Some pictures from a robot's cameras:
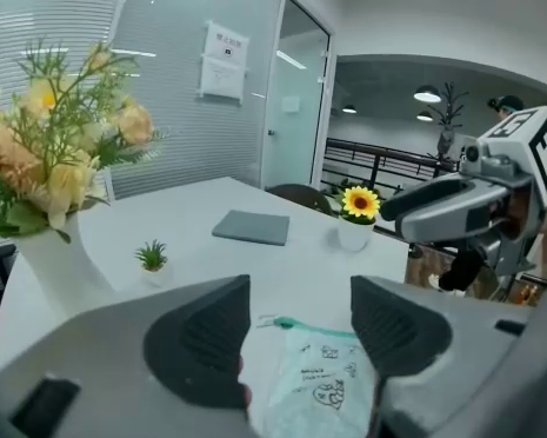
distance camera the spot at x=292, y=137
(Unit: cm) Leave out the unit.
232

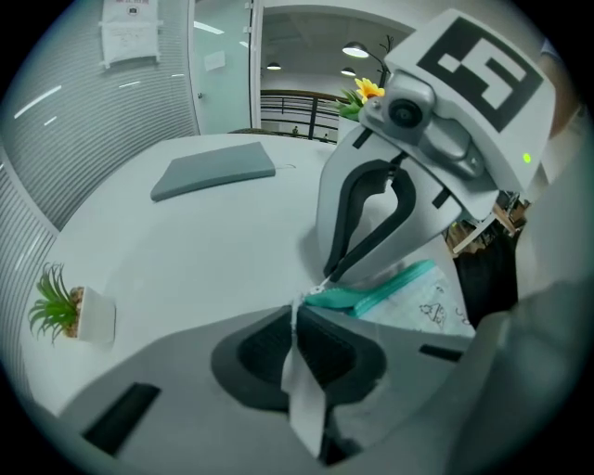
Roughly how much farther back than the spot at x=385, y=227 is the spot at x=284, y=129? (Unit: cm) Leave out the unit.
222

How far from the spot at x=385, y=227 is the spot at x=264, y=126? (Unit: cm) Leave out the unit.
308

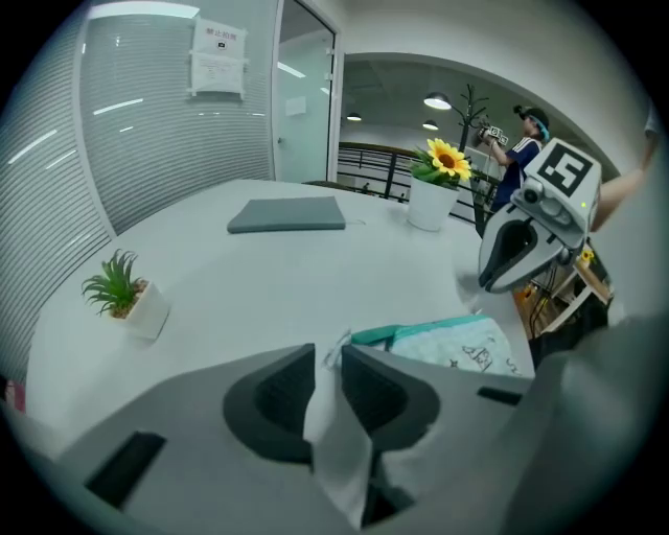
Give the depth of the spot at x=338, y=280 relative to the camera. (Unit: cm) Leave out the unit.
19

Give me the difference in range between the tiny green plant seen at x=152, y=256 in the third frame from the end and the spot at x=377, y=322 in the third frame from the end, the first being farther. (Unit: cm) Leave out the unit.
27

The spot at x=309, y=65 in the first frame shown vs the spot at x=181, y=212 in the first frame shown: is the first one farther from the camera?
yes

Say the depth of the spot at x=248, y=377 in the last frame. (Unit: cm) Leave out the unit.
6

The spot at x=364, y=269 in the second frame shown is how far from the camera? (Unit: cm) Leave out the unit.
9

